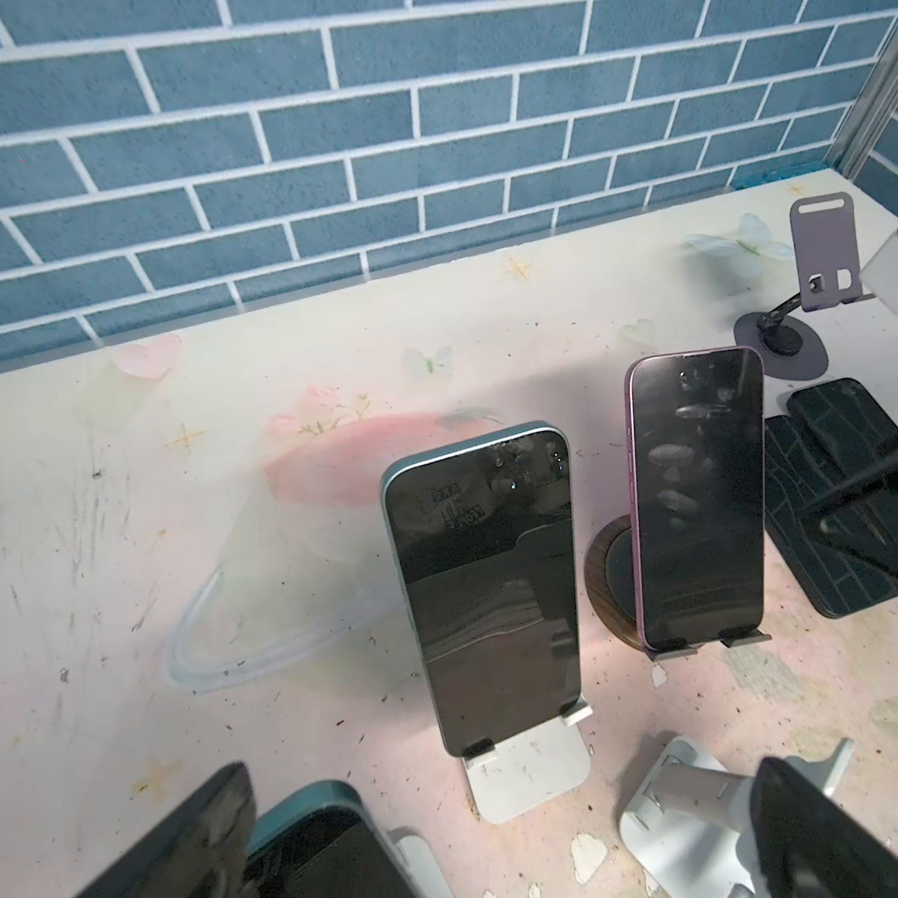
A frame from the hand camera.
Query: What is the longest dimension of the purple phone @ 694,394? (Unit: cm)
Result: 14.4
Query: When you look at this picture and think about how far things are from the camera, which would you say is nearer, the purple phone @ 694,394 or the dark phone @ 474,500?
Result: dark phone
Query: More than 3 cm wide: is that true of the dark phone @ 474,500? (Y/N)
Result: Y
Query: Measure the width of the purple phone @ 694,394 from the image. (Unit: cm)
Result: 7.1
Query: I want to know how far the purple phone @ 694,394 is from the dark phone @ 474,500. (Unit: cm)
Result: 13.2
